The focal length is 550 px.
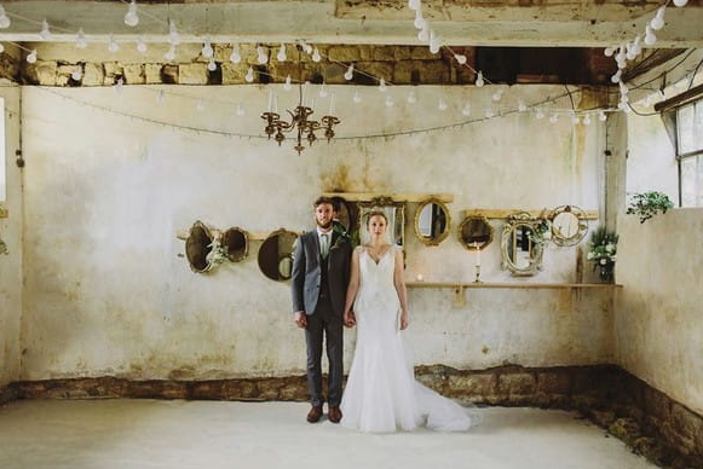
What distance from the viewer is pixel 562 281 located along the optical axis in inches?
209

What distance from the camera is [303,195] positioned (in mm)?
5245

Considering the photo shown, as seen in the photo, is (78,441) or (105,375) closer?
(78,441)

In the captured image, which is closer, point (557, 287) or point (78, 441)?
point (78, 441)

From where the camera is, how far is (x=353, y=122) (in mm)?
5252

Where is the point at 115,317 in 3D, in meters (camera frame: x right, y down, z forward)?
(-2.25, 0.79, 5.25)

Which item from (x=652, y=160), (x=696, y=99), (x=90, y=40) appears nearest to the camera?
(x=90, y=40)

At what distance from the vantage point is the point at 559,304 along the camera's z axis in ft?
17.3

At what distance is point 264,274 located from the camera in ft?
17.2

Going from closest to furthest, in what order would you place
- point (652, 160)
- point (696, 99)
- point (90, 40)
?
point (90, 40) < point (696, 99) < point (652, 160)

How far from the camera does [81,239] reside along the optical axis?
17.2 feet

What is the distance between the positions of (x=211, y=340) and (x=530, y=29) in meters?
3.83

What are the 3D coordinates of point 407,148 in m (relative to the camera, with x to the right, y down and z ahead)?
(0.53, -0.83, 5.26)

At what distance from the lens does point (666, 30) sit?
3.47 m

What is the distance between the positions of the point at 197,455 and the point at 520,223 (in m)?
3.43

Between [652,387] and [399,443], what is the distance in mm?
2193

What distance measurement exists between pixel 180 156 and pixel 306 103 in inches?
51.4

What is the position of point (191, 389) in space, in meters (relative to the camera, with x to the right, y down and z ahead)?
(-1.52, 1.48, 5.24)

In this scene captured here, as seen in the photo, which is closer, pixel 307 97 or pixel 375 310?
pixel 375 310

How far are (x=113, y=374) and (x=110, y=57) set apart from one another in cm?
303

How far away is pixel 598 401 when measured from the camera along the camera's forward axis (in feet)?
16.3

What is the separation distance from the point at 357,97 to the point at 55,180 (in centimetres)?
298

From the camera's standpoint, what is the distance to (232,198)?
5.24 metres
